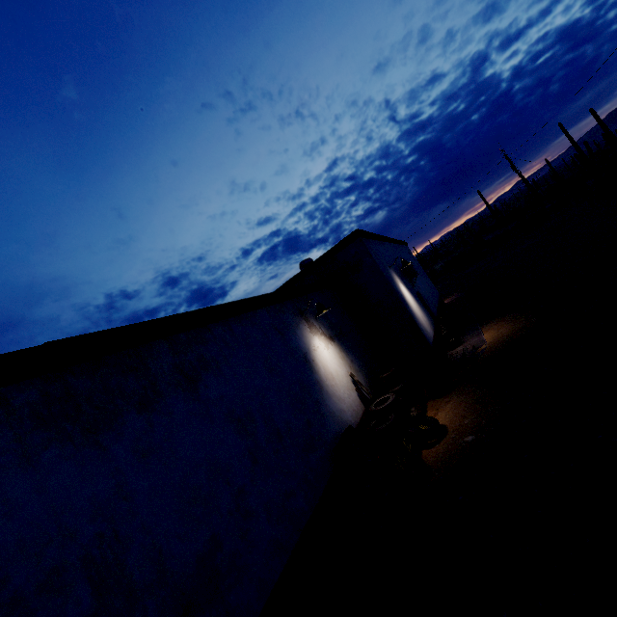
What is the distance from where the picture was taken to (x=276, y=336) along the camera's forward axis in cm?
610

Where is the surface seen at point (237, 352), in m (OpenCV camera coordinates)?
(-1.15, 0.71, 5.01)

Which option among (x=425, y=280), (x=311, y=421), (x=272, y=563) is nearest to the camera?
(x=272, y=563)

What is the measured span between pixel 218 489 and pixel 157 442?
2.96ft

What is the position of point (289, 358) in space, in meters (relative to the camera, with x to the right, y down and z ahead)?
(-0.37, 0.98, 6.08)

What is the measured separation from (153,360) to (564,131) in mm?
53005

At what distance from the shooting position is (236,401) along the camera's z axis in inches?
175

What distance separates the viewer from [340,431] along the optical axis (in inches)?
241

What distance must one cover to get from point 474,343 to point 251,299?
7.75 metres

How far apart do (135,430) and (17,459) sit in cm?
92

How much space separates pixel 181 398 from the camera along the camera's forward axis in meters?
3.81

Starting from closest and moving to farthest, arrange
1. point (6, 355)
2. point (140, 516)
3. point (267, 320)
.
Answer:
point (6, 355)
point (140, 516)
point (267, 320)

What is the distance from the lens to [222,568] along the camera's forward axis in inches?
124

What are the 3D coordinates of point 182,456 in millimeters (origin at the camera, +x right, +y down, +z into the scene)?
(-1404, 1652, 3443)

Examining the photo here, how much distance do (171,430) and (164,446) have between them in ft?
0.63

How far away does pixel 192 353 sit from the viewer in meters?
4.29

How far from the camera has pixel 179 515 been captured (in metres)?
3.11

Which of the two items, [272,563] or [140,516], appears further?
[272,563]

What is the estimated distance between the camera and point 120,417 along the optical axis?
10.4ft

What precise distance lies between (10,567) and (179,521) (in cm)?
128

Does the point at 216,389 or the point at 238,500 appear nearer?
the point at 238,500

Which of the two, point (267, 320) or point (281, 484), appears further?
point (267, 320)

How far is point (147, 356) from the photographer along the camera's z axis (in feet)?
12.3
